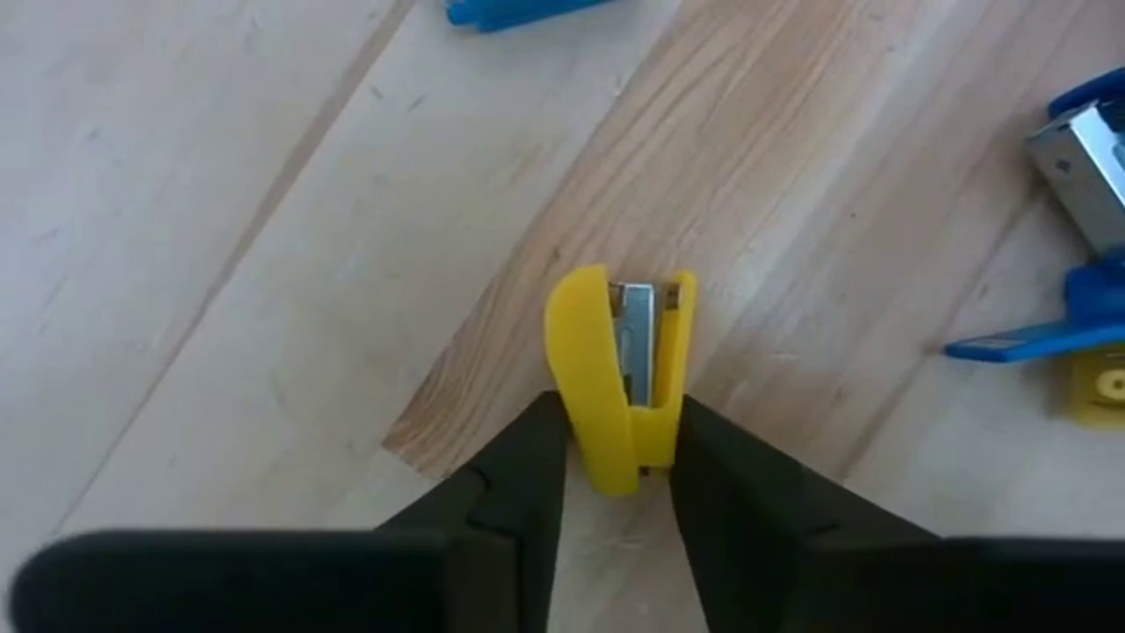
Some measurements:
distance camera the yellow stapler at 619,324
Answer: Depth: 98 millimetres.
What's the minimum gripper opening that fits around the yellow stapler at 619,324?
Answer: Maybe 22 millimetres.
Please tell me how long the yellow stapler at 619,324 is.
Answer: close to 36 millimetres
